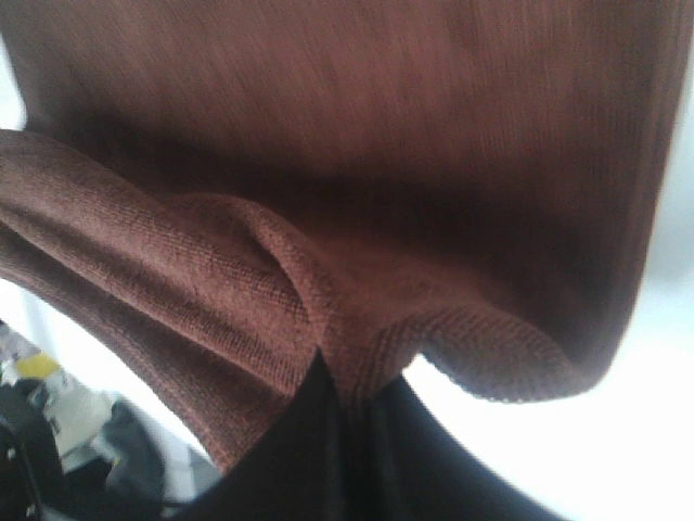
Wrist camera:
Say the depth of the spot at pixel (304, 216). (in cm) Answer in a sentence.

The spot at pixel (304, 216) is at a depth of 20.2 cm.

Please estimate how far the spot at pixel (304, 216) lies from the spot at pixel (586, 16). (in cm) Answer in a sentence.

From the spot at pixel (304, 216) to the spot at pixel (586, 16) it is 11.2 cm.

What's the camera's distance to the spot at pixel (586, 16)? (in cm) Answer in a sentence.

Looking through the camera, the spot at pixel (586, 16) is about 12.8 cm away.

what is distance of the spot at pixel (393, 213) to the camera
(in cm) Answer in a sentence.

Looking through the camera, the spot at pixel (393, 213) is about 17.9 cm away.

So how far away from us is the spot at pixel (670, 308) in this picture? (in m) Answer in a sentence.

Looking through the camera, the spot at pixel (670, 308) is about 0.136 m away.

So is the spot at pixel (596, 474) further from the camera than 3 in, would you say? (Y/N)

Y.

